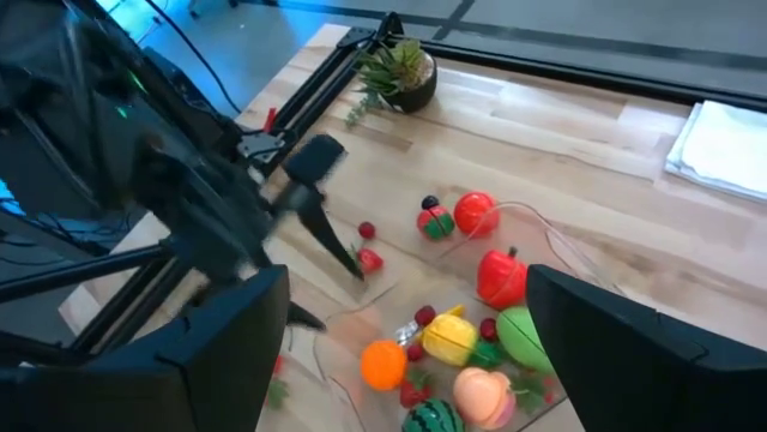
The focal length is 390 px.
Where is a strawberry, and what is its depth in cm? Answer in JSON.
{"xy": [414, 389], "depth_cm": 39.6}
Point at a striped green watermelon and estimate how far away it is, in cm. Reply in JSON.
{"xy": [433, 415], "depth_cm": 35.5}
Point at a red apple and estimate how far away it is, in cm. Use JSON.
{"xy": [501, 271], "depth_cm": 40.8}
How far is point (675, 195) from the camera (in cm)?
44.5
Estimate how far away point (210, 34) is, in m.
2.938
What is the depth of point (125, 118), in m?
0.206
